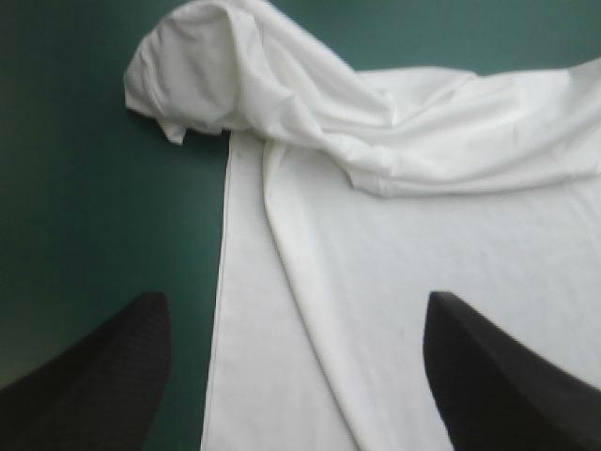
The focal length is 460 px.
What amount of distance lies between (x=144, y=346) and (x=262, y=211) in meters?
0.30

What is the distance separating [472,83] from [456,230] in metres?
0.16

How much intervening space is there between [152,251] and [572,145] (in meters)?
0.41

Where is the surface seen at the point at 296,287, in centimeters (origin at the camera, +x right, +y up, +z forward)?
(0.0, -7.1, 38.4)

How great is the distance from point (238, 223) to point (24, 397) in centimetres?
32.2

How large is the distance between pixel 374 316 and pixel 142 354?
0.31 meters

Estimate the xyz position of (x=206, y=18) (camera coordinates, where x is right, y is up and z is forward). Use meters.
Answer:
(-0.062, 0.126, 0.319)

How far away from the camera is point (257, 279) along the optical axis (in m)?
0.38

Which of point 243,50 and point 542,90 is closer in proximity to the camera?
point 243,50

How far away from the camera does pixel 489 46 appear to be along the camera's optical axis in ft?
1.61

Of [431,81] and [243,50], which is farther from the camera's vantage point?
[431,81]

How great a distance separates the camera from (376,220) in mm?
415

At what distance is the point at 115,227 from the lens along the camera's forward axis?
0.38 m

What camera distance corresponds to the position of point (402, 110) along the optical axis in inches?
17.83

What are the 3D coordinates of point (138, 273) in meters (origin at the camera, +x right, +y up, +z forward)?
(-0.127, -0.058, 0.375)

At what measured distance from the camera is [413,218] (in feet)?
1.38

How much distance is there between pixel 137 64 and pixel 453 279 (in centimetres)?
31.7

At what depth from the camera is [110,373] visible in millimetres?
86

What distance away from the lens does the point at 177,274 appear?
1.243 ft

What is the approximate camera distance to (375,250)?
40.6 cm

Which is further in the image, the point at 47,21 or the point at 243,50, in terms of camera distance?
the point at 47,21
